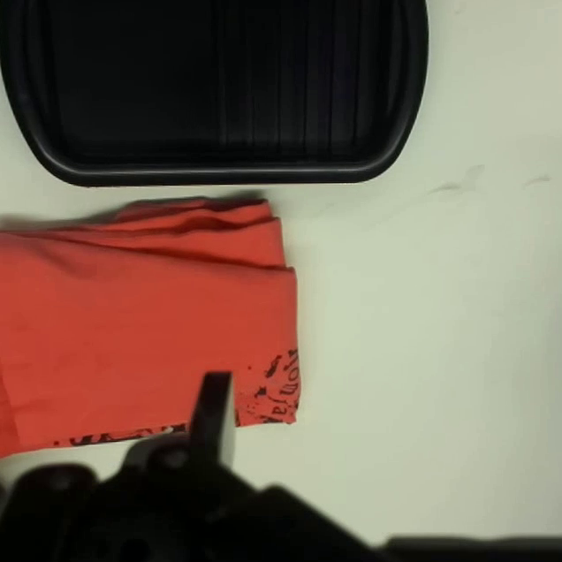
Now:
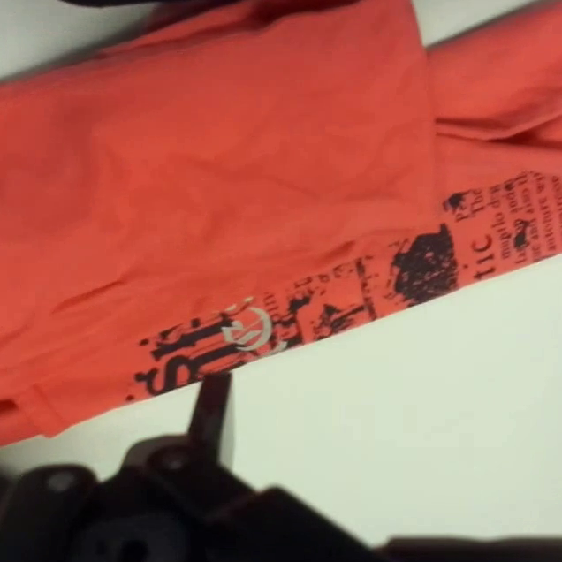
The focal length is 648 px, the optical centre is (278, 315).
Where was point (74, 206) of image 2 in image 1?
[45, 311]
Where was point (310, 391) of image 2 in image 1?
hidden
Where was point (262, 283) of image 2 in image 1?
[163, 382]
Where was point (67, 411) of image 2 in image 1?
[13, 443]
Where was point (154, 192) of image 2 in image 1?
[96, 311]
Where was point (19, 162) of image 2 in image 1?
[18, 279]
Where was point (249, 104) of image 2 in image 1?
[165, 270]
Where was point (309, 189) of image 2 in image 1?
[197, 327]
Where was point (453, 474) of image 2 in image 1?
hidden
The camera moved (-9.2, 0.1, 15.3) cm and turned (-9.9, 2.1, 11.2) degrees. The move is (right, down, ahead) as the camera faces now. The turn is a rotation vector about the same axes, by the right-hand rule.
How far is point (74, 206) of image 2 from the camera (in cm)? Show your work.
In image 1: (45, 311)
Lens distortion: small
Corrected for the turn = (45, 311) rotated by (9.9, -2.1, -11.2) degrees = (8, 247)
Parallax in x = 8 - 74 = -66 px
Pixels from centre = 8 - 278 = -270 px
Depth = (focal length * move right - pixels from centre * move ahead) / parallax = (648 * (-9.2) - (-270) * 15.3) / (-66) = (-5961.6 - (-4131)) / (-66) = -1830.6 / (-66) = 27.7 cm
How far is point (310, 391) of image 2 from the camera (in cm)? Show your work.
In image 1: hidden, so can't triangulate
Depth by eye ≈ 36.9 cm
